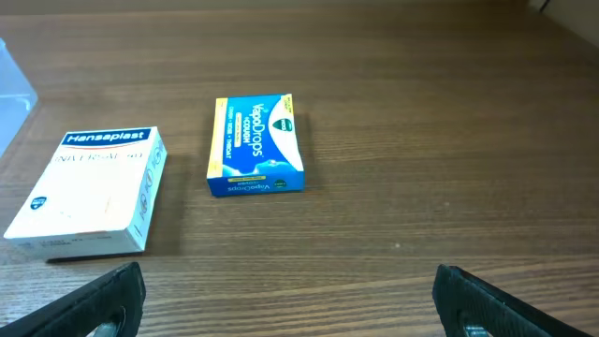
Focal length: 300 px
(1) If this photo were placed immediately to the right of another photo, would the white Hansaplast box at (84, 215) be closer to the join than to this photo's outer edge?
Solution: Yes.
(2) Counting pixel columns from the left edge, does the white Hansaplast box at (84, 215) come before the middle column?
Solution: Yes.
